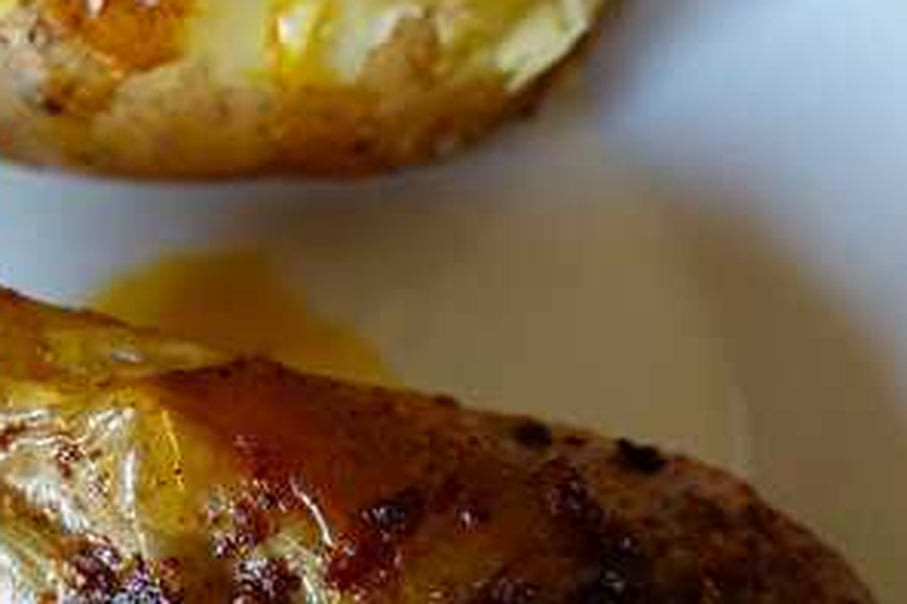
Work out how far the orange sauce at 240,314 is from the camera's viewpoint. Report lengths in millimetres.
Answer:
231
